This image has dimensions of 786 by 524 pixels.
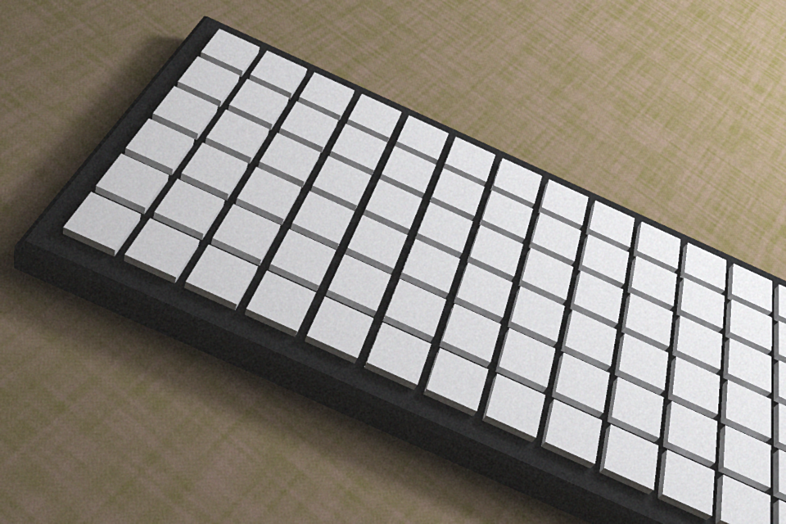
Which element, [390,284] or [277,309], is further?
[390,284]

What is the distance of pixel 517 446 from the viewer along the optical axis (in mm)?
277

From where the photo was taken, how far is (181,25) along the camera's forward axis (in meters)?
0.368

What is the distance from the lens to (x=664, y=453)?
0.954 feet

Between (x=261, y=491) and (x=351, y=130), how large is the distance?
13.5 centimetres

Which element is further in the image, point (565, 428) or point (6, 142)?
point (6, 142)

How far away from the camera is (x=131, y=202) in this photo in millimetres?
286

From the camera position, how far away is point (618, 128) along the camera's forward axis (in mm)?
416

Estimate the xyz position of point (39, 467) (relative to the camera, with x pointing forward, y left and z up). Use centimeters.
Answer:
(24.4, 9.1, -5.3)

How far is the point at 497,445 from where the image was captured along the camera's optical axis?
27.5 cm

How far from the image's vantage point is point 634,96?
43.6cm

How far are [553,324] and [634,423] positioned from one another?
0.040 m

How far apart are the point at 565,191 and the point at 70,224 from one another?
0.175m

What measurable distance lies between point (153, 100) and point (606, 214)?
0.166 meters

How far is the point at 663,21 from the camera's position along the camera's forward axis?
0.487m

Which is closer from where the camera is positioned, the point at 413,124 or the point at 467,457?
the point at 467,457

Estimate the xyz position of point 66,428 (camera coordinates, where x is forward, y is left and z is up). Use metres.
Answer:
(0.253, 0.087, -0.044)

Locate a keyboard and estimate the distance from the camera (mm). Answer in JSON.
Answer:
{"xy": [430, 288], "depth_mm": 303}
